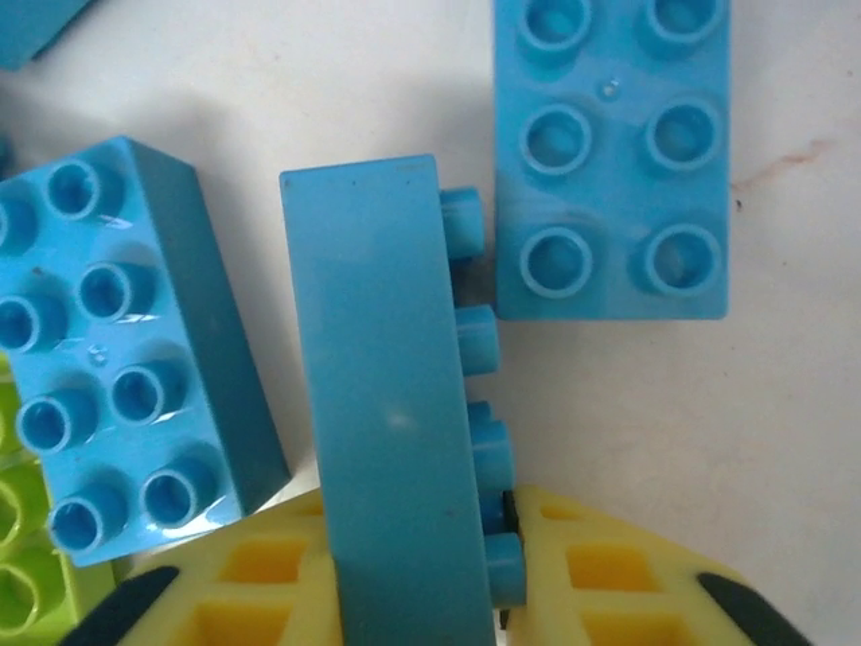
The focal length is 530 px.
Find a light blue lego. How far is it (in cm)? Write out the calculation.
Location: (614, 88)
Edges: (497, 159), (728, 159)
Size in pixels = 728 - 497 = 231 px
True size ≈ 3.1 cm
Distance = focal length * true size / size in pixels = 530 * 3.1 / 231 = 7.1 cm
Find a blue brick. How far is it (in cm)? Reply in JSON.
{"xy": [374, 232], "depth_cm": 6.3}
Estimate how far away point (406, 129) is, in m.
0.094
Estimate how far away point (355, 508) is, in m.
0.065
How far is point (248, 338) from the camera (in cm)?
9.9
